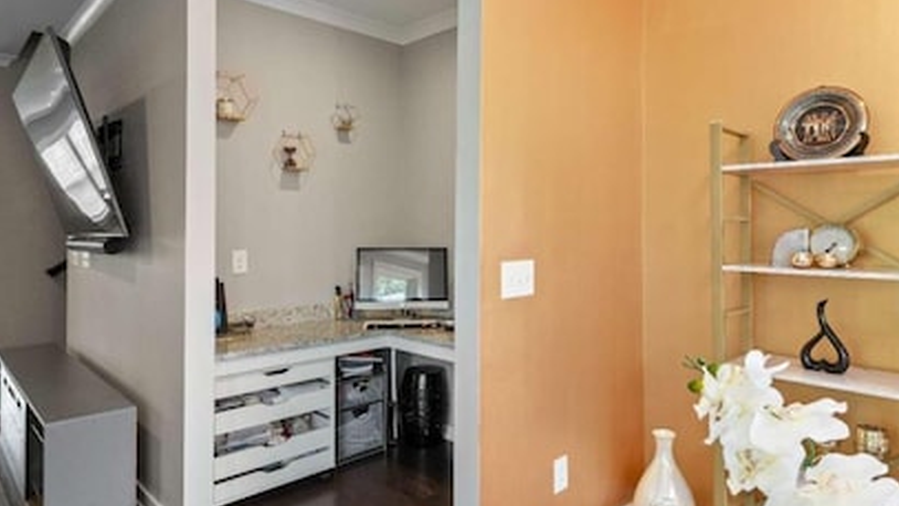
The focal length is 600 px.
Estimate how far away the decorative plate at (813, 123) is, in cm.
218.2
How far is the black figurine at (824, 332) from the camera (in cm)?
213.5
